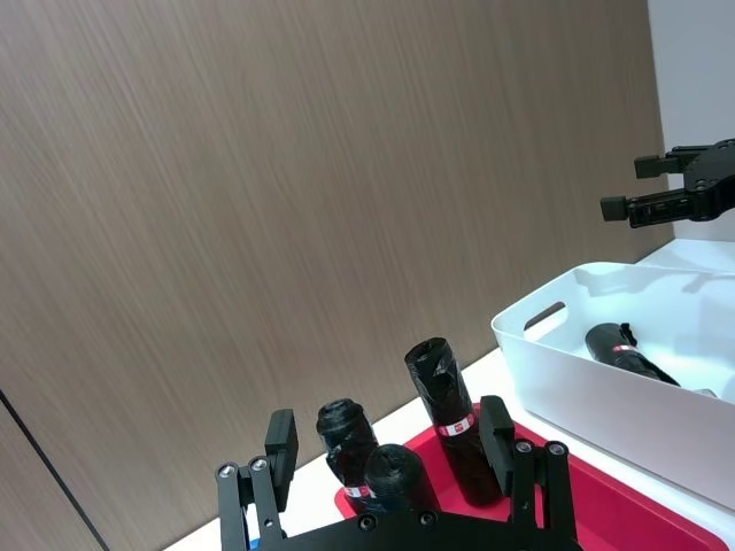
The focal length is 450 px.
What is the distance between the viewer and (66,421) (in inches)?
17.69

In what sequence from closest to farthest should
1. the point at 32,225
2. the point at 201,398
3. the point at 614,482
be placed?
the point at 614,482 < the point at 32,225 < the point at 201,398

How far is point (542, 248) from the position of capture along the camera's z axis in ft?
2.299

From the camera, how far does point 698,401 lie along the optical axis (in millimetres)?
325

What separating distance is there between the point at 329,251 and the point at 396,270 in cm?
9.8

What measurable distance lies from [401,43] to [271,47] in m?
0.164

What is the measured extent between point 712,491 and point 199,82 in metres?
0.594

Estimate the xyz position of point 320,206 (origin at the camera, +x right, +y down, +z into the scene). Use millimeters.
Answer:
(-58, -75, 538)

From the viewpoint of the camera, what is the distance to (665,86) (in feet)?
2.458

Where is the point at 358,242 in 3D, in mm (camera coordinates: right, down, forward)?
(-13, -33, 565)

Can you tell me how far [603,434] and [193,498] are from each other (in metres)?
0.446

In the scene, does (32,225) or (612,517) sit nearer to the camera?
(612,517)

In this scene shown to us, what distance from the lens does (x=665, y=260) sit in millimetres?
775

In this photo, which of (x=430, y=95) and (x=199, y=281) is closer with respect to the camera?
(x=199, y=281)

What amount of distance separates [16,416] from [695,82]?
1.002m

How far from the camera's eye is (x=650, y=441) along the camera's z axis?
0.384 m

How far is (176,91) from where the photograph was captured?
0.457 meters

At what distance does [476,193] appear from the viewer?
0.632 metres

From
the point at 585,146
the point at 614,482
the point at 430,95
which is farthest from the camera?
the point at 585,146

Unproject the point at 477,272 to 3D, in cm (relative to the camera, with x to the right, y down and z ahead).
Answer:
(15.5, 0.5, 65.2)

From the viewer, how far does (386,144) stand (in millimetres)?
564

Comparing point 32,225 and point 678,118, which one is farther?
point 678,118

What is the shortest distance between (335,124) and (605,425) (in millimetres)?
425
